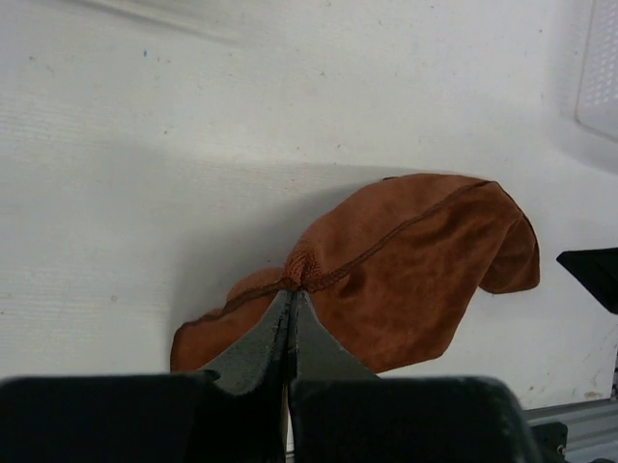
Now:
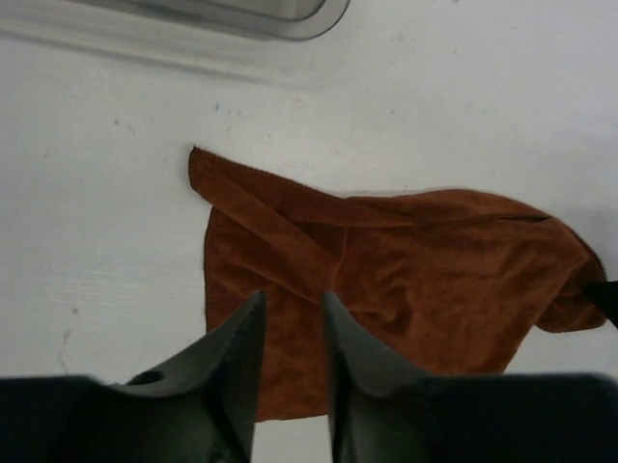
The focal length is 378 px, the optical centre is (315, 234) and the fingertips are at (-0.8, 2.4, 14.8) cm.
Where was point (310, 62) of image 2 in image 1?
[241, 16]
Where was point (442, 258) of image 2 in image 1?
[393, 224]
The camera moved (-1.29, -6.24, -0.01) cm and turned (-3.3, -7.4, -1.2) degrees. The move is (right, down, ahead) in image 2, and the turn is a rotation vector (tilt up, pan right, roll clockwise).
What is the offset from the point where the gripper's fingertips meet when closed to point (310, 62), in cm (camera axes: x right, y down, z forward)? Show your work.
Match in image 1: (241, 16)
Lens distortion: small
With the camera's turn undone = (241, 16) rotated by (3.3, 7.4, 1.2) degrees = (294, -11)
Parallax in y = -11 − 62 = -73 px
Pixels from centre = -11 − 234 = -245 px
Depth = (focal length × move down − pixels from centre × move ahead) / parallax = (378 × (-6.24) − (-245) × (-0.01)) / (-73) = (-2358.72 − 2.45) / (-73) = -2361.17 / (-73) = 32.3 cm
Right of the camera ≈ -0.4 cm
Down from the camera ≈ -14.9 cm
From the fingertips = (right, down, depth) − fingertips = (-0.4, -14.9, 32.3) − (-0.8, 2.4, 14.8) = (0.4, -17.3, 17.5) cm
Is that point where the fingertips would close? no
